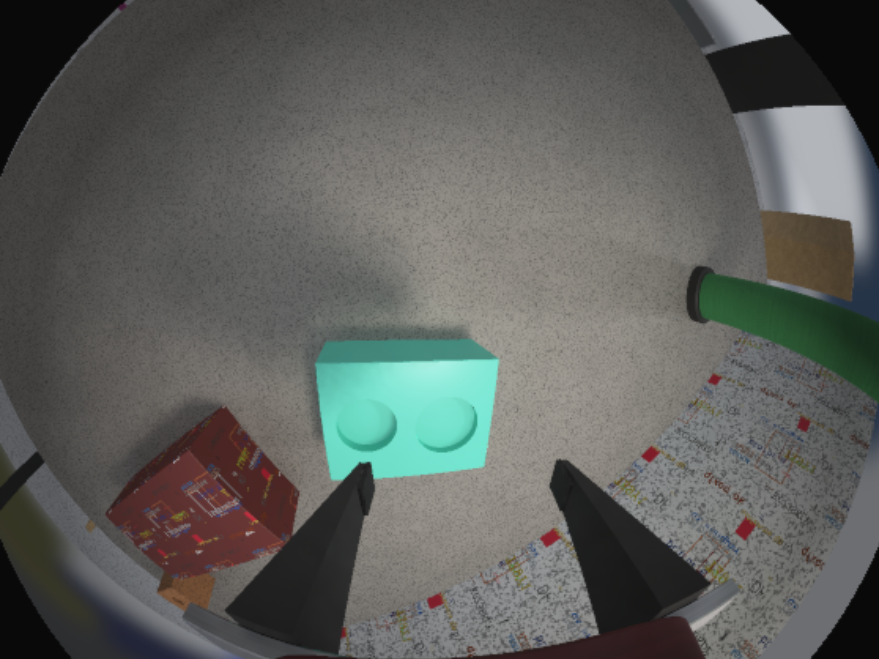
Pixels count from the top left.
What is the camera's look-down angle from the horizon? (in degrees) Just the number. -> 71
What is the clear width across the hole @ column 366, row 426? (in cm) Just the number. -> 4.3
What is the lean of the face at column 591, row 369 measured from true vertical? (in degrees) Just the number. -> 90
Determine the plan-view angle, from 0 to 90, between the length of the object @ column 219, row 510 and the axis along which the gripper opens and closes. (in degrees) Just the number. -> 27
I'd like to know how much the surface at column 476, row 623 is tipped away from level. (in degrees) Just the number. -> 90
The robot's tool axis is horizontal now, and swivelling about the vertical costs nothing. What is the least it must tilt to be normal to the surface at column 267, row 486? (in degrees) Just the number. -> 0
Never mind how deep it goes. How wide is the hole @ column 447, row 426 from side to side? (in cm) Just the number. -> 4.8
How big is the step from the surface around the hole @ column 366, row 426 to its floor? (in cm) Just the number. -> 1.0
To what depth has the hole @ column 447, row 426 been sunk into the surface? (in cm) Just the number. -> 0.7
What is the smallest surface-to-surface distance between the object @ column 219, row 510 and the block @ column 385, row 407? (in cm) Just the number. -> 7.3
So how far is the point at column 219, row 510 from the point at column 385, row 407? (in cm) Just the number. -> 16.8
